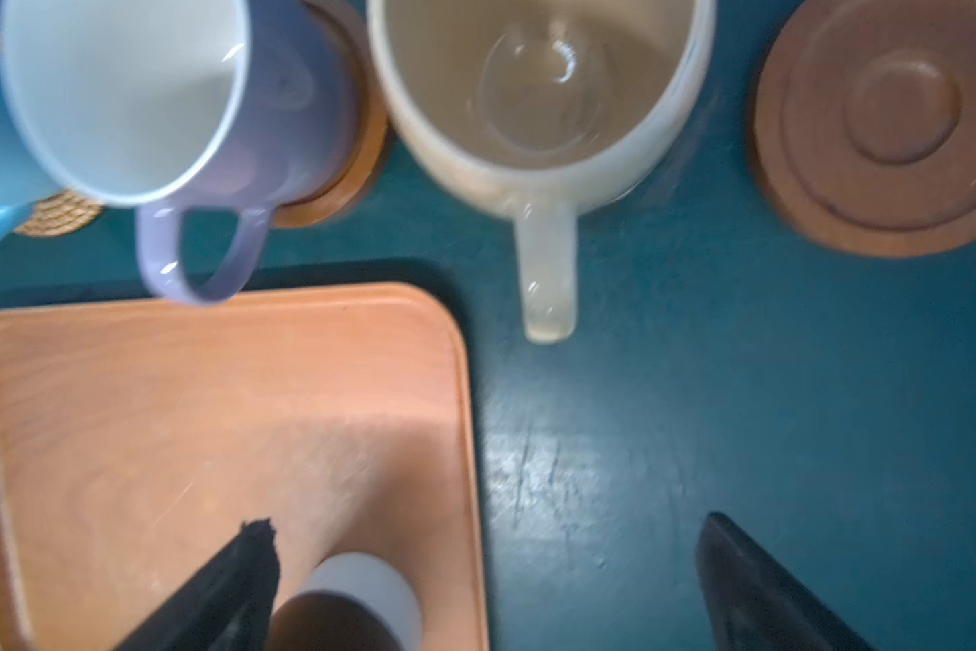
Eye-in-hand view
[request] Longest visible extent of the handle located at 543,222? (in centimetres) Leave out the unit.
[reply] 4.2
[request] Which lies at a shorter distance from the camera: the tray located at 149,421 or the brown wooden coaster located at 918,94?
[reply] brown wooden coaster
[request] What would you say the width of the handle located at 543,222 is? (in centimetres) Leave out the unit.
[reply] 1.7
